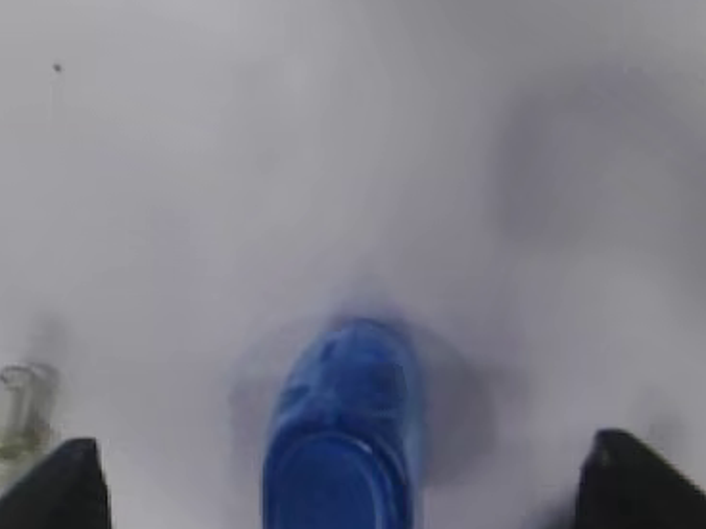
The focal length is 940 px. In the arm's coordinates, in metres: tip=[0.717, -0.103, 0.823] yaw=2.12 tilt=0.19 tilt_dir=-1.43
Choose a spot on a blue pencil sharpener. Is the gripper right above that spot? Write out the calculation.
Blue pencil sharpener: pixel (346, 499)
Where the gripper would land: (337, 462)
Offset right in the picture ≈ 0.002 m
Offset up in the picture ≈ 0.000 m
Picture right, in the arm's axes = (cos(yaw), sin(yaw)) = (cos(2.12), sin(2.12)) = (-0.522, 0.853)
Picture up, in the arm's axes = (-sin(yaw), cos(yaw)) = (-0.853, -0.522)
Move = offset right * picture right + offset up * picture up = 0.002 * (-0.522, 0.853) + 0.000 * (-0.853, -0.522) = (-0.001, 0.002) m
Target = tip + move = (0.717, -0.103) + (-0.001, 0.002) = (0.716, -0.101) m
Length of the move = sqrt((-0.001)^2 + 0.002^2) = 0.002 m
Lined up (within 0.02 m)? 0.002 < 0.02, so yes
